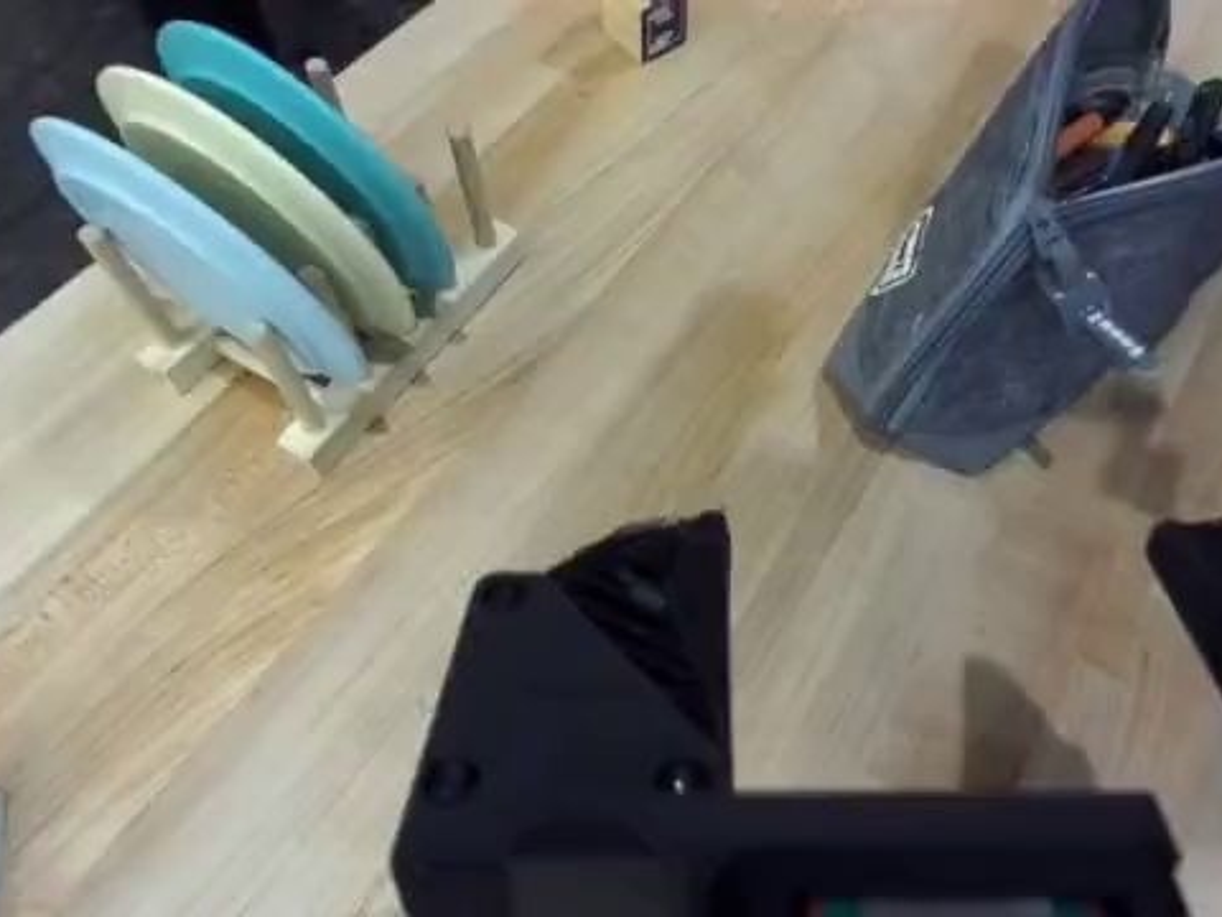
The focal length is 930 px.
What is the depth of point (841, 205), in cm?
42.4
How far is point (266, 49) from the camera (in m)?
1.349
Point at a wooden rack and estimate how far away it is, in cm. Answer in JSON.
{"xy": [189, 352], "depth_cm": 34.2}
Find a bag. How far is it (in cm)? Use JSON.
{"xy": [1032, 291], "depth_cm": 31.1}
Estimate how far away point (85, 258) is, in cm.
145.5
